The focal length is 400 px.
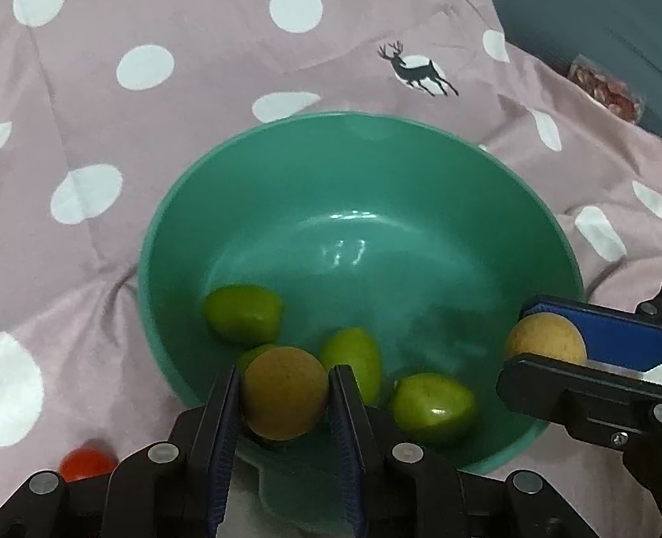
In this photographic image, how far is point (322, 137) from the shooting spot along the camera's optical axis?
9.23 inches

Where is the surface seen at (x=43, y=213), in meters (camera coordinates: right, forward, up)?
(-0.232, 0.265, 0.046)

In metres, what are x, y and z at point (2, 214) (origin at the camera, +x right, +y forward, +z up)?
(-0.280, 0.260, 0.049)

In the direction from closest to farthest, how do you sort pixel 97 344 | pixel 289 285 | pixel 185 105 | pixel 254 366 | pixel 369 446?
pixel 369 446, pixel 254 366, pixel 97 344, pixel 289 285, pixel 185 105

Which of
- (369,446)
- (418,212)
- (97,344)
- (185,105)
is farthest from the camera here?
(185,105)

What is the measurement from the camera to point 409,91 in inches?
16.96

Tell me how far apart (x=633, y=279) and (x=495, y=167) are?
7.30 inches

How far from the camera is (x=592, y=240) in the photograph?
316 mm

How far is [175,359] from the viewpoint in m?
0.142

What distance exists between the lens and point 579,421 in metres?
0.082

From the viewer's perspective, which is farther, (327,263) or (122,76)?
(122,76)

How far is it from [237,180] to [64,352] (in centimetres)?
14.1

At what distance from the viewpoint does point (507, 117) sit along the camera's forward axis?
432mm

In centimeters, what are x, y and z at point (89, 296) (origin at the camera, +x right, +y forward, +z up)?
(-13.4, 19.6, -1.6)

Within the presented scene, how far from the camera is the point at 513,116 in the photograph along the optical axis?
0.432 metres

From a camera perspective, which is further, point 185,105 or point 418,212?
point 185,105

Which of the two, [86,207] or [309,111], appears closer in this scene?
[86,207]

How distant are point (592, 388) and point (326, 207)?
20.2 cm

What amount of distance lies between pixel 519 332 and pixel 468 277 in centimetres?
14.6

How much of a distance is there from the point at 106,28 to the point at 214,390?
47.3 cm

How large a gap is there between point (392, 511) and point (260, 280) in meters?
0.184

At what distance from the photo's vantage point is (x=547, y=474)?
178 mm

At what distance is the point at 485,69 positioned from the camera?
479mm
